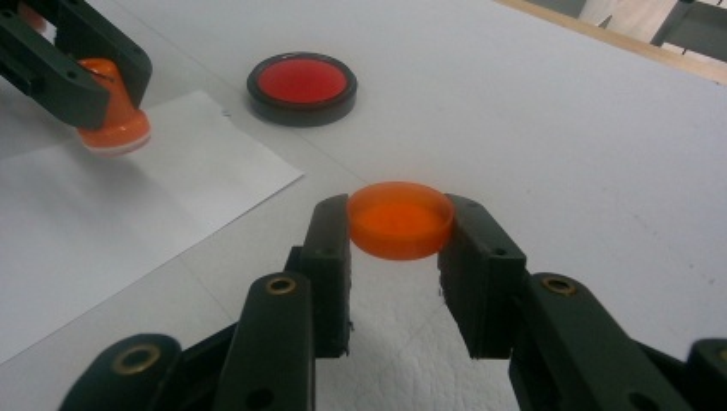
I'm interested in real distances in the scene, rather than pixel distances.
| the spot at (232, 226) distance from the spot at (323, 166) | 6 cm |
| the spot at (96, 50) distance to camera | 15 cm |
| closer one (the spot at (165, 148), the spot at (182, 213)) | the spot at (182, 213) |
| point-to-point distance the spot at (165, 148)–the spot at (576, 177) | 23 cm |
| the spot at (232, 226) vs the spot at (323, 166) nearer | the spot at (232, 226) |
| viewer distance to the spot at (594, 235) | 18 cm |
